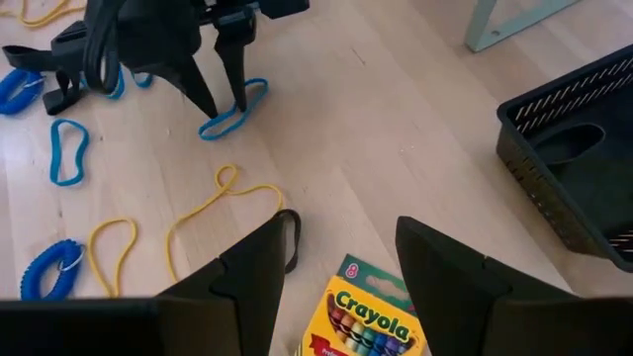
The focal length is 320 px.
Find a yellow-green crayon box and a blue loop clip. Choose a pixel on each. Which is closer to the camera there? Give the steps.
Yellow-green crayon box: pixel (363, 322), depth ~ 21.1 cm
Blue loop clip: pixel (64, 253), depth ~ 26.0 cm
Compare the depths: 21.1 < 26.0
Closer: yellow-green crayon box
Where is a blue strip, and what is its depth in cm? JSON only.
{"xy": [55, 142], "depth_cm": 30.9}
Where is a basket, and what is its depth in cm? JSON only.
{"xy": [587, 97], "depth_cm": 23.4}
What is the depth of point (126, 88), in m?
0.33
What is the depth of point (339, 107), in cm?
28.4
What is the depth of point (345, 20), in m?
0.32
